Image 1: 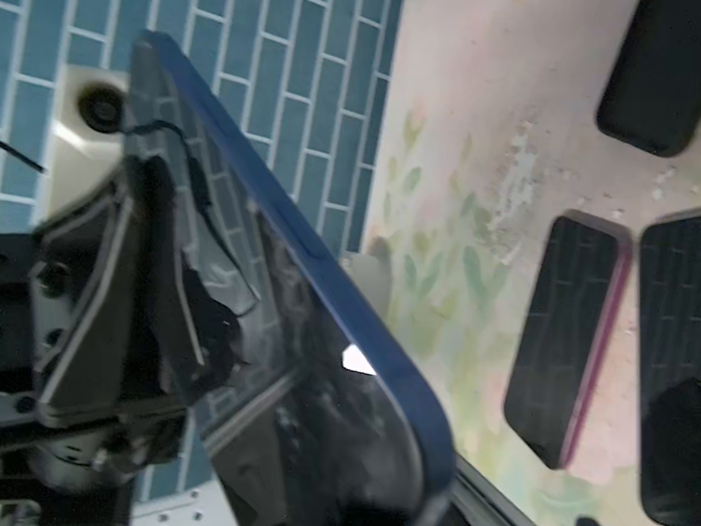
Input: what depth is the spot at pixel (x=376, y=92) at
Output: around 774 mm
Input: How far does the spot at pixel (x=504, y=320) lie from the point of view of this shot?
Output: around 411 mm
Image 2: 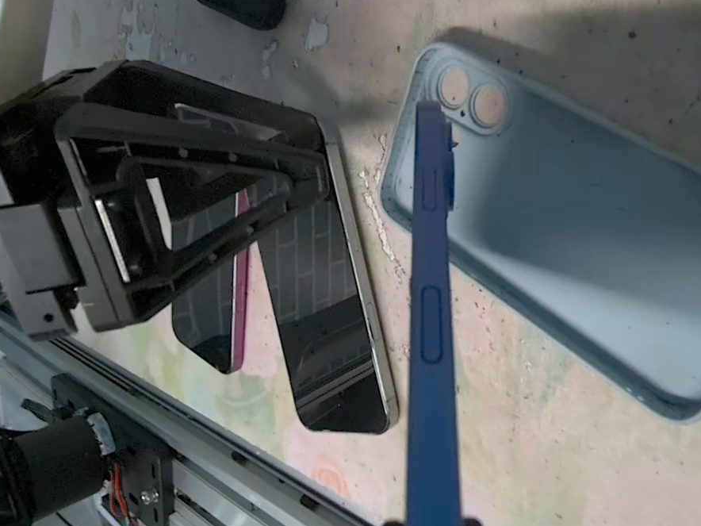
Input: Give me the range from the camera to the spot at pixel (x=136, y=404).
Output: around 466 mm
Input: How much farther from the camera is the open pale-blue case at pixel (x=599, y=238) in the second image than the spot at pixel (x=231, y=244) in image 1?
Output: 66 mm
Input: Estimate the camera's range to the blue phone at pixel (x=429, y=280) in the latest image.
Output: around 99 mm
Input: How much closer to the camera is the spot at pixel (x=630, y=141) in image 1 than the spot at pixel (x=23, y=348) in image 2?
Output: 329 mm
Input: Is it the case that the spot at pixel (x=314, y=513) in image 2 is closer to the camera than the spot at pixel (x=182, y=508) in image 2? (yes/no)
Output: yes
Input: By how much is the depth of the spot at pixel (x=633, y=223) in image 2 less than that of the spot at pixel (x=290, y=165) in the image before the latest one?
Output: 580 mm
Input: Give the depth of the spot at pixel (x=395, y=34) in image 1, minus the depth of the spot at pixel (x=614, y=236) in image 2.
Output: 597 mm
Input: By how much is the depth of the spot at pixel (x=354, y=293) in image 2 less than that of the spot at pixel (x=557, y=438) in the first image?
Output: 73 mm
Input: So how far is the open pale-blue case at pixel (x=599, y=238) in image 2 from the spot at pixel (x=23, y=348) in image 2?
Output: around 631 mm
